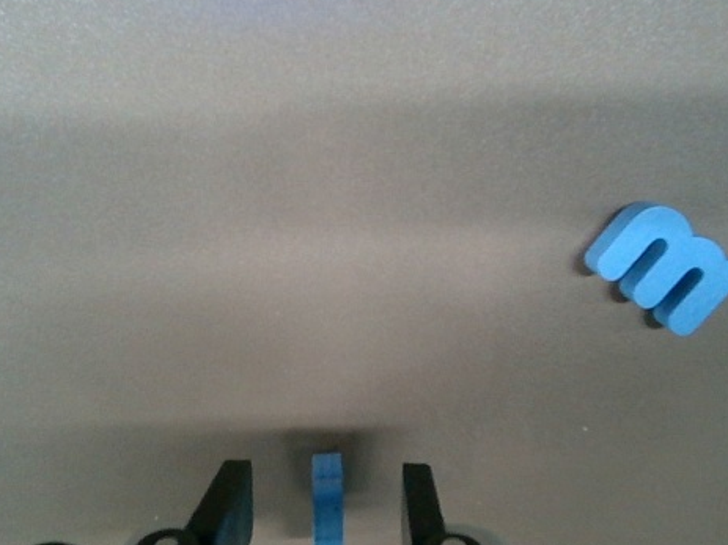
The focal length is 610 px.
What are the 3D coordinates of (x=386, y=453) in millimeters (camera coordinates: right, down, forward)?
(6, 53, 177)

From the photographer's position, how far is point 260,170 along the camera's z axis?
0.148 m

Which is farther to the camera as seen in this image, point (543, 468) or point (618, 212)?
point (543, 468)

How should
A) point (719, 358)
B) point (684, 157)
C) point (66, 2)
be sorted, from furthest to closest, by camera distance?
point (719, 358) → point (684, 157) → point (66, 2)

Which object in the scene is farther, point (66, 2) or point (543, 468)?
point (543, 468)

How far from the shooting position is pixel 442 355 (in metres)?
0.168

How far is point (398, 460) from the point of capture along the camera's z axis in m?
0.178

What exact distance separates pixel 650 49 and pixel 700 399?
0.102 m

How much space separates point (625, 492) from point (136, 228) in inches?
6.46

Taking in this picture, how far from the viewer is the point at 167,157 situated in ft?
0.477

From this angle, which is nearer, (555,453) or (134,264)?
(134,264)

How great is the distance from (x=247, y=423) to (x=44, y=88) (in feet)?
0.323

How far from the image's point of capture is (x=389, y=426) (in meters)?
0.174

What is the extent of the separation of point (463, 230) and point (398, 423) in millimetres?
59

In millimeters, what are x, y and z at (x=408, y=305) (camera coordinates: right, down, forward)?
(12, 9, 163)

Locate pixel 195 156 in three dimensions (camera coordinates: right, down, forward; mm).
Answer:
(-40, -28, 146)

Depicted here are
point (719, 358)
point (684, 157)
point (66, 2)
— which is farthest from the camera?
point (719, 358)

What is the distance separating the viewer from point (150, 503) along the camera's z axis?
0.176 meters

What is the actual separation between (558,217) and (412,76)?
52mm

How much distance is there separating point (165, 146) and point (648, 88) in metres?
0.118

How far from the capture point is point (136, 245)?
152mm

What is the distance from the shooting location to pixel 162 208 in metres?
0.149

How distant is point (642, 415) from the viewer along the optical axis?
0.180m
